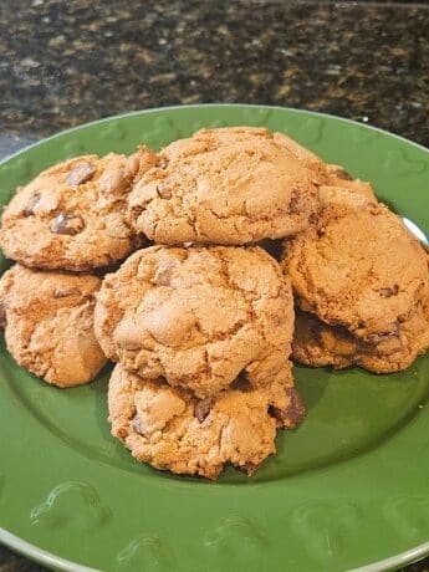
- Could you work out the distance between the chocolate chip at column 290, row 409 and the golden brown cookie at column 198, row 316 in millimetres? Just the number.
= 56
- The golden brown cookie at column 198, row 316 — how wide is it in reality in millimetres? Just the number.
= 76
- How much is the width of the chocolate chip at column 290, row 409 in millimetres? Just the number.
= 13
